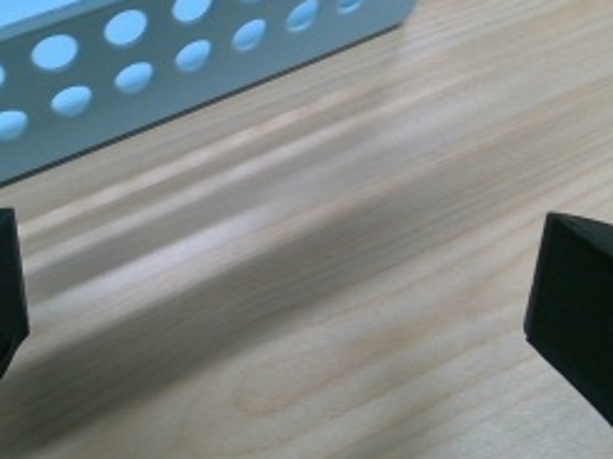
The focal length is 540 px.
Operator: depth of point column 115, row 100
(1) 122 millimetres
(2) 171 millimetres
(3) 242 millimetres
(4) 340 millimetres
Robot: 1
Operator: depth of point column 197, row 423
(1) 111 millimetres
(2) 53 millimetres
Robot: 1
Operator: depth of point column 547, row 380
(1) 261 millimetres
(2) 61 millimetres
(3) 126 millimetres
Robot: 3
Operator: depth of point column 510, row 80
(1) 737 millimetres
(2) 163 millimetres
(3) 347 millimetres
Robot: 2
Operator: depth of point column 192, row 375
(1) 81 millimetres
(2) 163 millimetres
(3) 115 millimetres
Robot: 3
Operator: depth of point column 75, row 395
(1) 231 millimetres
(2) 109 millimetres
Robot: 2
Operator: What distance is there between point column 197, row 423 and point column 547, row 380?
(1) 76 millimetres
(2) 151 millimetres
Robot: 1
